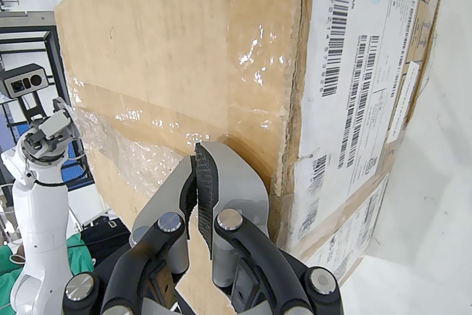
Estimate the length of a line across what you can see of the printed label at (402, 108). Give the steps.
True size ≈ 5.2 cm
Endpoints: (392, 141), (416, 62)
Apparent size = sqrt((416 - 392)^2 + (141 - 62)^2) = 83 px
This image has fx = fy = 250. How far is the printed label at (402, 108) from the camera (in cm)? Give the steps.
Distance = focal length * true size / apparent size = 250 * 5.2 / 83 = 15.7 cm
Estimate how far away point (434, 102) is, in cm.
16.4
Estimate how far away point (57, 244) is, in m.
0.51
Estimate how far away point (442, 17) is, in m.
0.15
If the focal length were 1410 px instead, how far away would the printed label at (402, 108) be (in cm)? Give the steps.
Distance = focal length * true size / apparent size = 1410 * 5.2 / 83 = 88.3 cm
